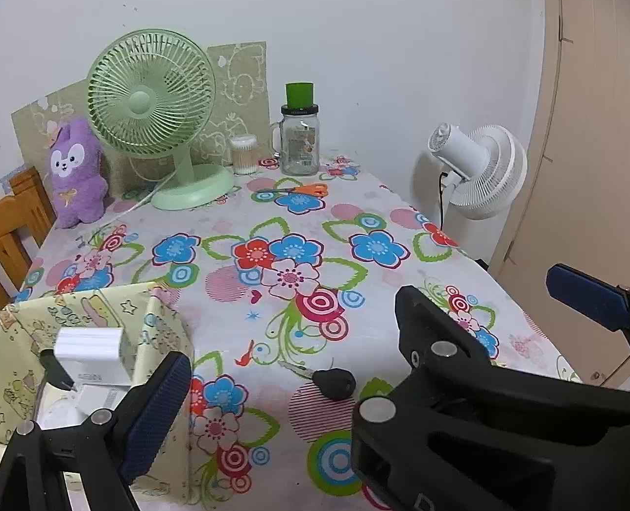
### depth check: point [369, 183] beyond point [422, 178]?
Nope.

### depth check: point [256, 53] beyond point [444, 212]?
Nope.

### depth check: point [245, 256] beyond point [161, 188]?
Nope.

